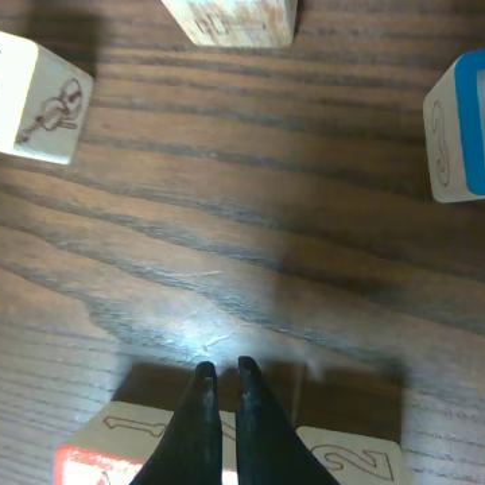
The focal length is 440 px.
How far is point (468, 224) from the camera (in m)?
0.115
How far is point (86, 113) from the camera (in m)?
0.141
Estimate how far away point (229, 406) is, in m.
0.073
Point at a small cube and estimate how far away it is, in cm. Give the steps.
Location: (220, 22)
Opposite edges: (179, 23), (294, 23)
Size in the image = 294 - 179 = 115 px
Actual size ≈ 3.0 cm
Depth = focal length * actual size / size in the image = 440 * 3.0 / 115 = 11.5 cm
